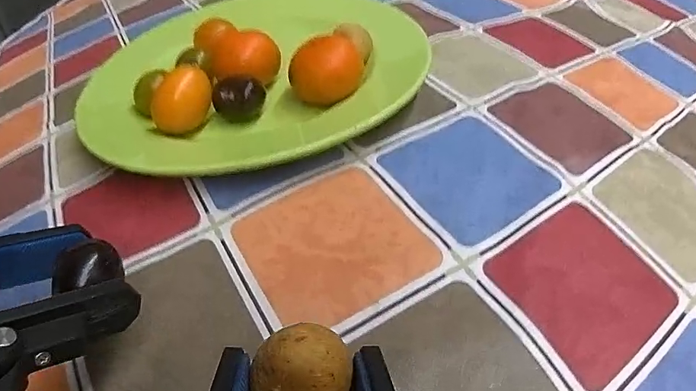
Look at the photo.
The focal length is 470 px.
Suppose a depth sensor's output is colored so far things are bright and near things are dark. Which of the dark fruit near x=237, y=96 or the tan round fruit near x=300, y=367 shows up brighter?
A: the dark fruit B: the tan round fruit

A

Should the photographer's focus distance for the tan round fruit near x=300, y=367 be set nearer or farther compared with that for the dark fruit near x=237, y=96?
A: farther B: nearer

B

